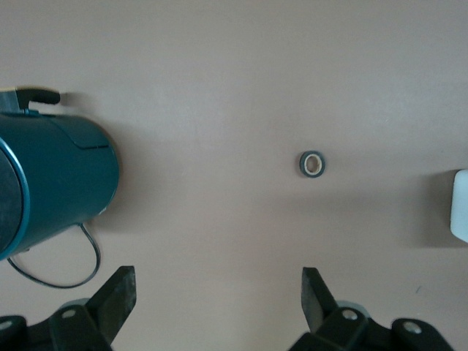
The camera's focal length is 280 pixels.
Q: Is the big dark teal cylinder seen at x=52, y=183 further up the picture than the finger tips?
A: yes
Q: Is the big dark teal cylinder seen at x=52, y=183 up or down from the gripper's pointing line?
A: up
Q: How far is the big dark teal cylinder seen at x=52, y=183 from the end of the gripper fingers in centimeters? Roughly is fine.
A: ~37 cm
